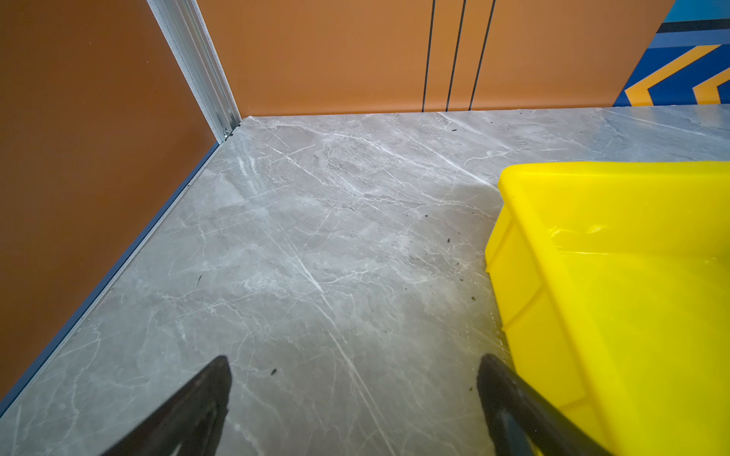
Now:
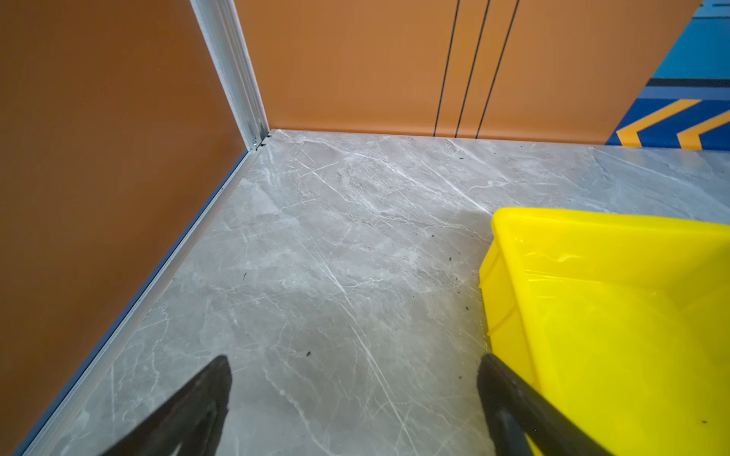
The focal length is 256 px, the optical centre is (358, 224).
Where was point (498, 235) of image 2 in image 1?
[510, 198]
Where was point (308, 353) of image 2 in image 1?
[273, 371]
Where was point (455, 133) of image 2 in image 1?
[446, 107]
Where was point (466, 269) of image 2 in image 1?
[468, 251]
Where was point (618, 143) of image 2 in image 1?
[627, 103]
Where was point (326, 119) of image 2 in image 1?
[303, 103]
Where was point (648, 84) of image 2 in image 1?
[660, 31]
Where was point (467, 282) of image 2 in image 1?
[471, 267]
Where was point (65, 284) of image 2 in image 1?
out of view
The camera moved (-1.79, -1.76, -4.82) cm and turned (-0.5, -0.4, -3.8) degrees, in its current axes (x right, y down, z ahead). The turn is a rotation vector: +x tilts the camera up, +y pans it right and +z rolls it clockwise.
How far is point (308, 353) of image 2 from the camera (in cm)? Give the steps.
In image 1: (273, 371)
Lens distortion: small, but non-square pixels can throw off triangulation
Depth ≈ 21.8 cm
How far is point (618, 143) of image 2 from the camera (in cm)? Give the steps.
In image 1: (627, 103)
Lens distortion: small, but non-square pixels can throw off triangulation
Depth ≈ 42.7 cm
